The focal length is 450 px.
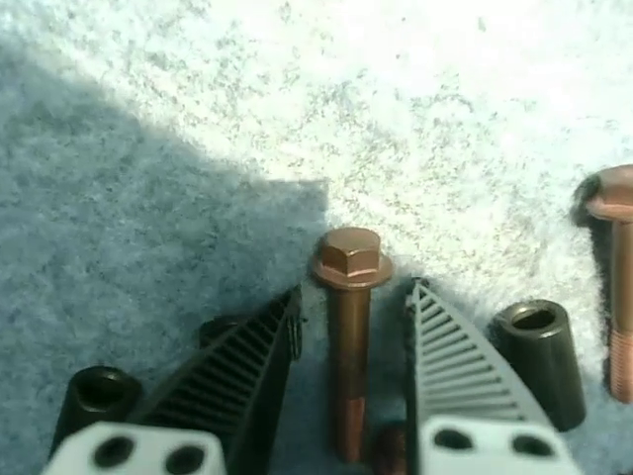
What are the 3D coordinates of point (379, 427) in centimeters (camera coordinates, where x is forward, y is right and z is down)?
(13.9, 2.0, 6.0)

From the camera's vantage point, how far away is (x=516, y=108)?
114mm

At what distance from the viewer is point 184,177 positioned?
0.112m

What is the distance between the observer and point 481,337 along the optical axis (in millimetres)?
97

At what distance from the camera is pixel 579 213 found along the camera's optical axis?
123 millimetres

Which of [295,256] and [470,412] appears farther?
[295,256]

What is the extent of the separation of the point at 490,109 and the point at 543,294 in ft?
0.183

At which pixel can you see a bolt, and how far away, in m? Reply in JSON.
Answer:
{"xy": [348, 332], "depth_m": 0.118}

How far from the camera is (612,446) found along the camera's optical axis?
0.147m

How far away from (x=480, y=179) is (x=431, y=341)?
0.047 meters

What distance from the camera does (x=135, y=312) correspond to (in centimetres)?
12.2

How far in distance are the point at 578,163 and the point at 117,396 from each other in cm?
13.8

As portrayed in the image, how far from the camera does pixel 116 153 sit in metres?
0.109

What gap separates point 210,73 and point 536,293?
10.7 centimetres

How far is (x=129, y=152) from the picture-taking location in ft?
0.360

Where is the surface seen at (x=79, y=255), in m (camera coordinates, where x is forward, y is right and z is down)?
(0.116, -0.061, 0.005)

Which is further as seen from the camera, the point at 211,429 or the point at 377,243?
the point at 377,243
